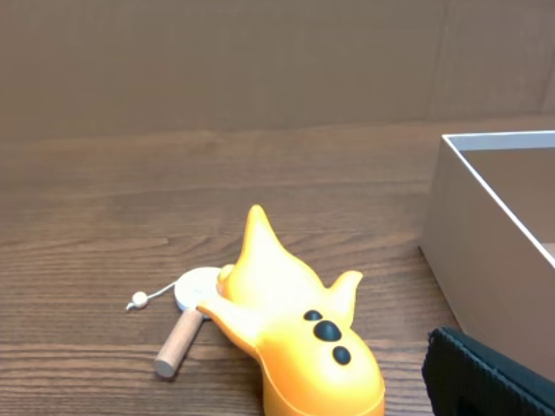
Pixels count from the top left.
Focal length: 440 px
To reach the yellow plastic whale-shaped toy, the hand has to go right.
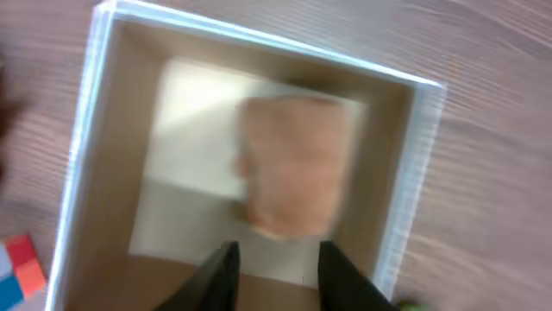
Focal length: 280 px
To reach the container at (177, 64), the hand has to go left.
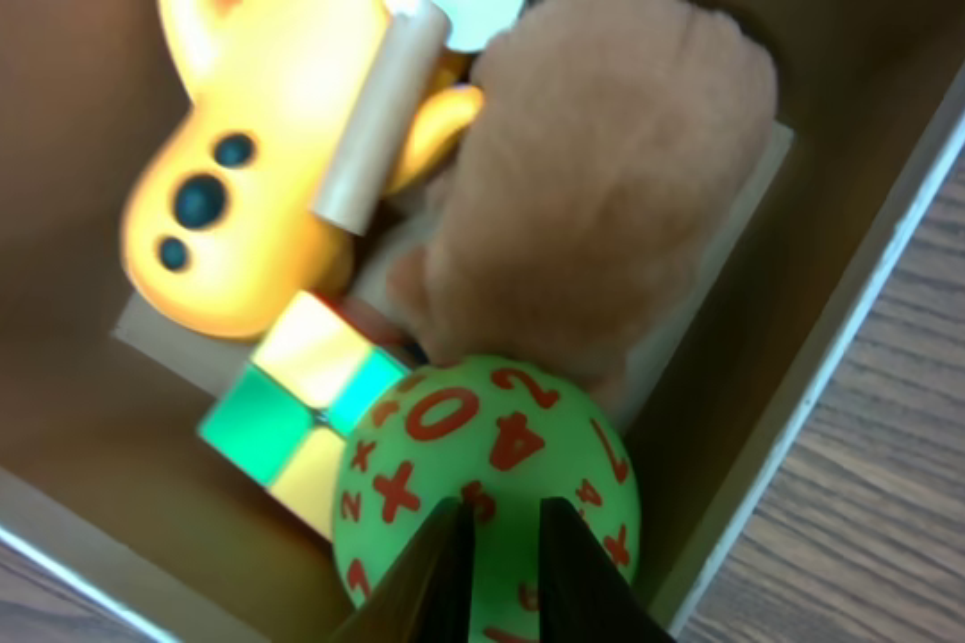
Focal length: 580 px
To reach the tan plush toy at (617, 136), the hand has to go right.
